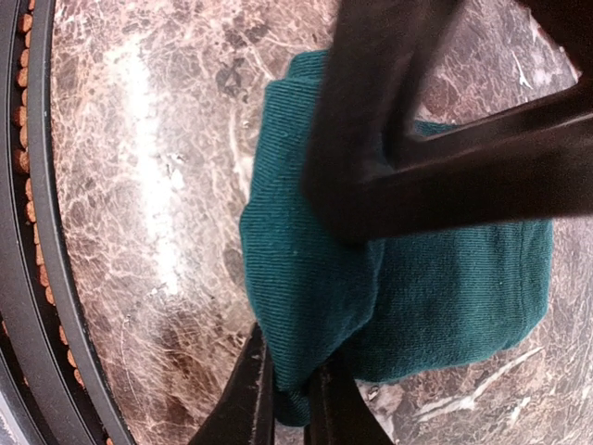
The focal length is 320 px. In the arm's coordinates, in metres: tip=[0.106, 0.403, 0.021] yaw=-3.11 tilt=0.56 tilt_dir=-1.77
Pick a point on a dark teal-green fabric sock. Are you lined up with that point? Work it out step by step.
Dark teal-green fabric sock: pixel (409, 305)
Where the gripper would land: (291, 336)
Gap right in the picture: about 0.038 m
Gap up in the picture: about 0.004 m
Picture right, in the arm's axes = (cos(yaw), sin(yaw)) = (cos(-3.11), sin(-3.11)) = (-1.000, -0.032)
Picture up, in the arm's axes = (-sin(yaw), cos(yaw)) = (0.032, -1.000)
Move = gap right * picture right + gap up * picture up = 0.038 * (-1.000, -0.032) + 0.004 * (0.032, -1.000) = (-0.038, -0.005) m
Goal = tip + move = (0.106, 0.403) + (-0.038, -0.005) = (0.068, 0.398) m
Length of the move = sqrt((-0.038)^2 + (-0.005)^2) = 0.038 m
Lined up (within 0.02 m)? 0.038 >= 0.02, so no
